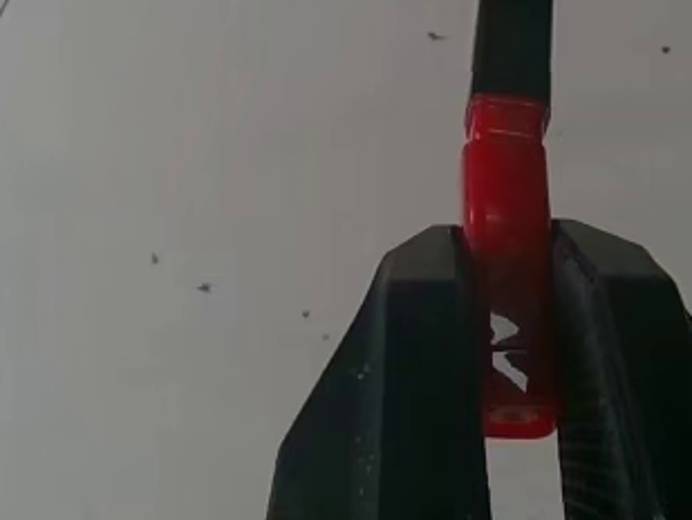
**Question:** Depth check: is the cap at (505,229) in front of point (186,339) from the camera's point of view?
**Answer:** Yes.

**Question:** From the camera's point of view, is point (478,133) or point (361,382) farther away?
**Answer:** point (478,133)

**Question:** Is point (451,317) at a shallower depth than point (236,106)?
**Answer:** Yes.

**Question:** Can you tell me whether point (608,485) or point (505,254) is closer to the camera?
**Answer:** point (608,485)

**Question:** Please determine how far apart the cap at (505,229) and point (186,339) are. [meters] Leave out the unit.
**Answer:** 0.124

**Question:** What's the straight distance from point (236,106) over to point (608,485), in meters? Leave out the unit.
**Answer:** 0.193

**Question:** Straight-line distance, point (505,254) to point (361,382), in meters? Leave out the unit.
**Answer:** 0.028

